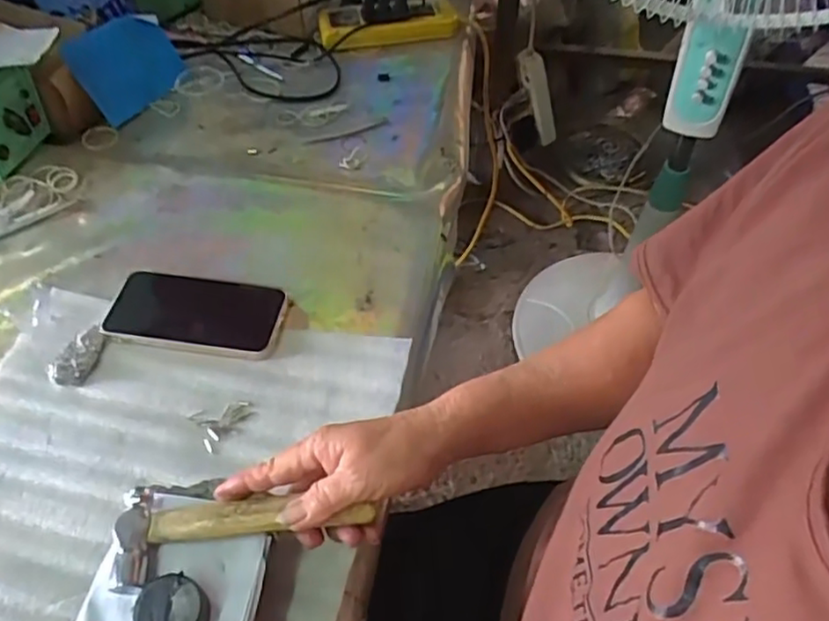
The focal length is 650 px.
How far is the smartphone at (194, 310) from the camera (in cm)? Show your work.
Opposite edges: (113, 302), (282, 325)
Real size parallel to the image plane ≈ 14.8 cm
Size in pixels = √((282 − 113)² + (325 − 302)²) = 171 px
Distance = focal length × real size / size in pixels = 650 × 14.8 / 171 = 56.3 cm
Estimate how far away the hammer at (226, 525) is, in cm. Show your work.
Opposite edges: (119, 573), (377, 505)
Real size parallel to the image plane ≈ 16.6 cm
Size in pixels = √((377 − 119)² + (573 − 505)²) = 267 px
Distance = focal length × real size / size in pixels = 650 × 16.6 / 267 = 40.4 cm
